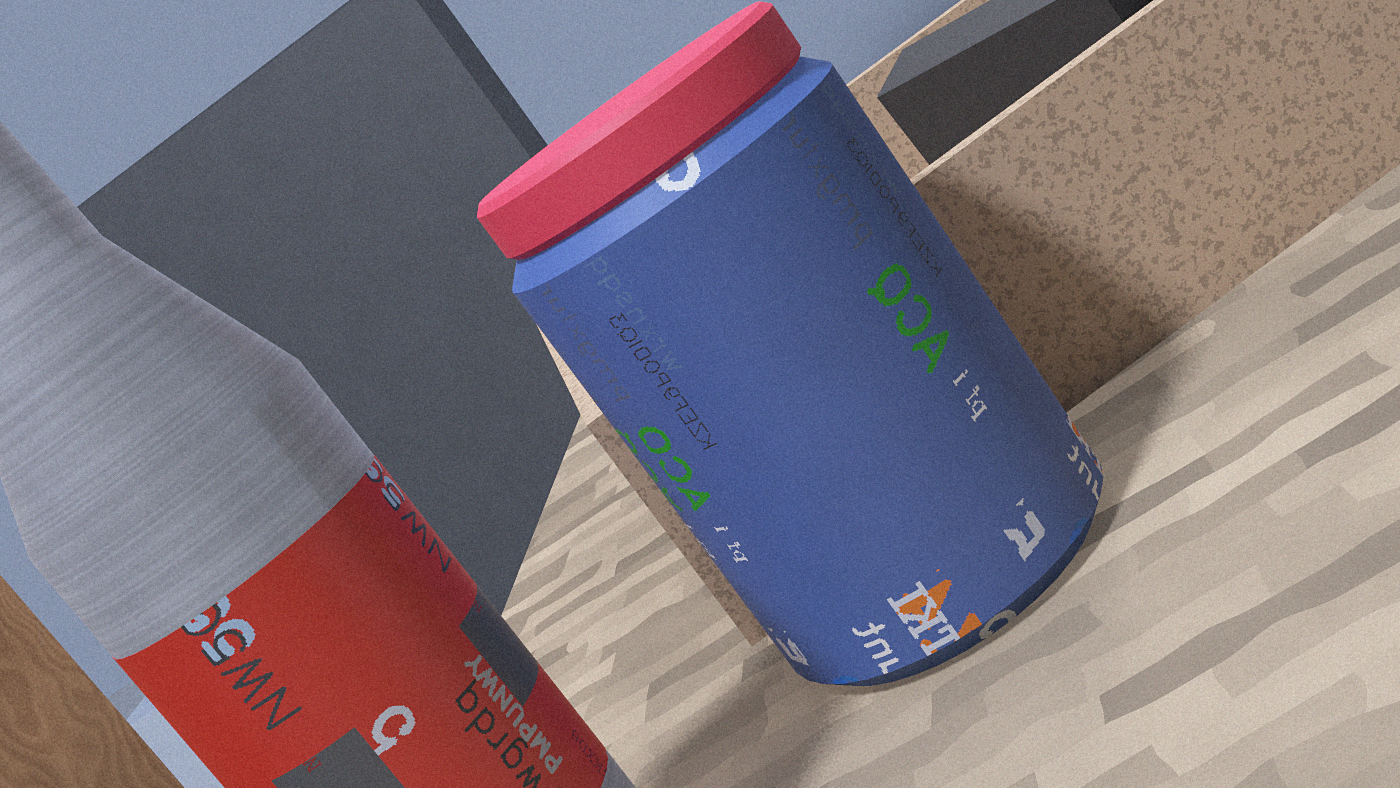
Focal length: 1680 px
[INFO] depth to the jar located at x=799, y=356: 0.35 metres
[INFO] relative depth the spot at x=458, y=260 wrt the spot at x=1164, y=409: 2.22 metres
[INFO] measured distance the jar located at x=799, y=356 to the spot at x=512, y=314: 2.34 metres
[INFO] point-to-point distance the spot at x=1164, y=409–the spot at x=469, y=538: 2.43 metres
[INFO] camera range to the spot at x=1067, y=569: 0.37 metres
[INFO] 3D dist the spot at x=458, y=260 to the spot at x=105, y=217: 0.56 metres
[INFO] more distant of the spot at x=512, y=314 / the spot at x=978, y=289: The spot at x=512, y=314
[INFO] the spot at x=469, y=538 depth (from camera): 2.78 metres
